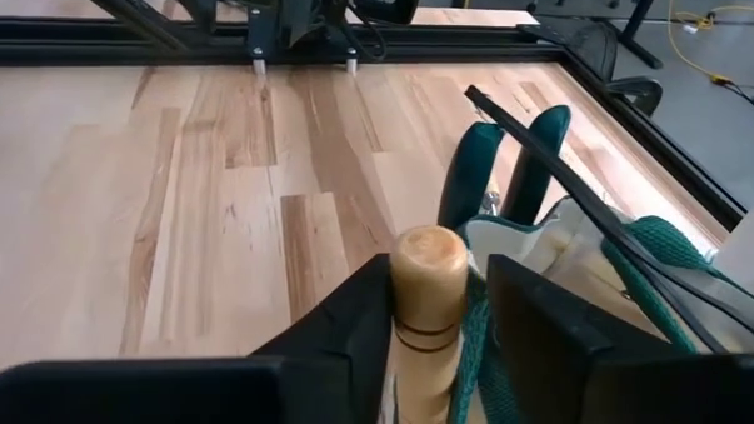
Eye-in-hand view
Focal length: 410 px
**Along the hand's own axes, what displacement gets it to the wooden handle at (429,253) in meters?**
0.006 metres left, 0.012 metres up and 0.013 metres back

